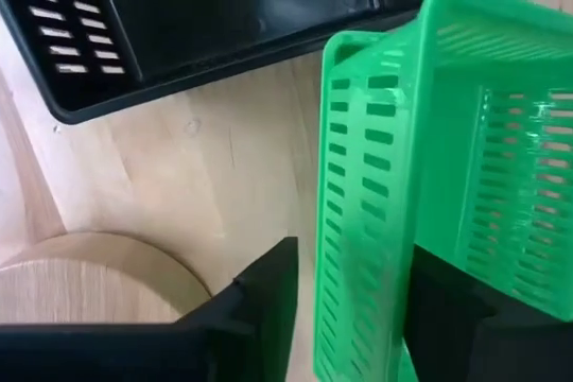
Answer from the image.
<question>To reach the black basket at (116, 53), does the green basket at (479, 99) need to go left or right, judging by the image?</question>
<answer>Left</answer>
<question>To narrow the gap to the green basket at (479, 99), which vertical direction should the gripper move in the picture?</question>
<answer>Up</answer>
